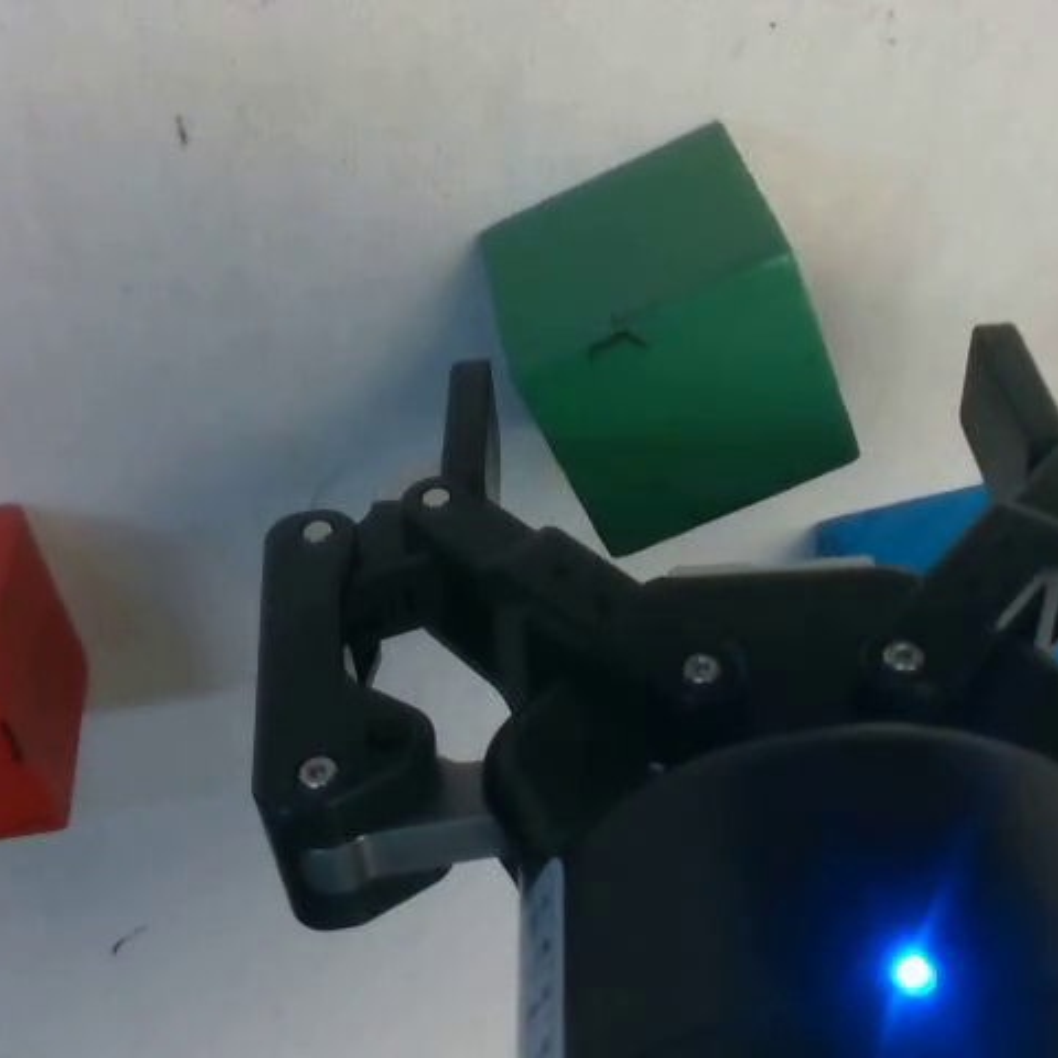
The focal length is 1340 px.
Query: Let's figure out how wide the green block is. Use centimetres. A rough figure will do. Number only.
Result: 5
